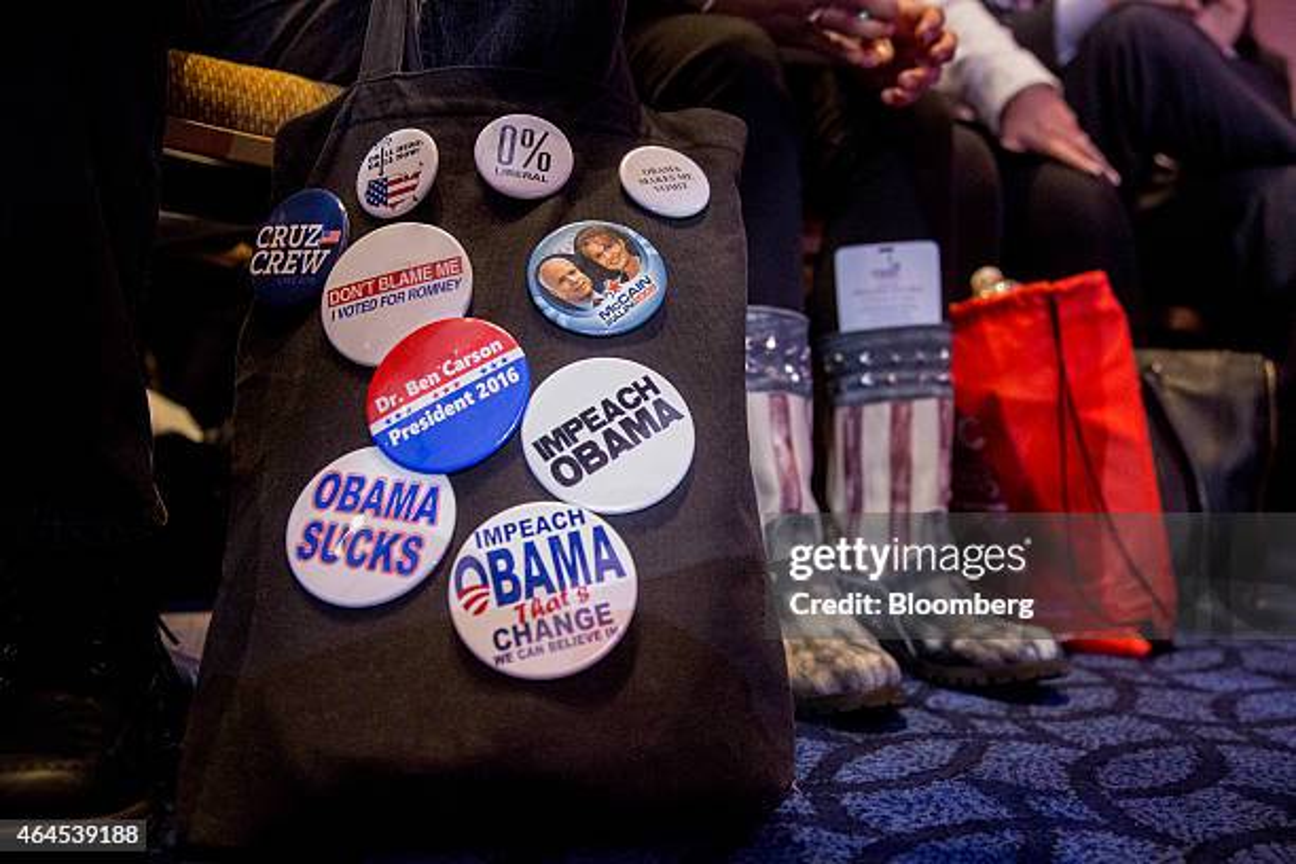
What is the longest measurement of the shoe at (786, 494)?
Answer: 26.7 centimetres
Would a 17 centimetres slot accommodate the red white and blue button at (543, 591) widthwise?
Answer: Yes
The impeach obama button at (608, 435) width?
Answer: 7.5 centimetres
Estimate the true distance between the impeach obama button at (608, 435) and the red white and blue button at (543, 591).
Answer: 8.3 centimetres
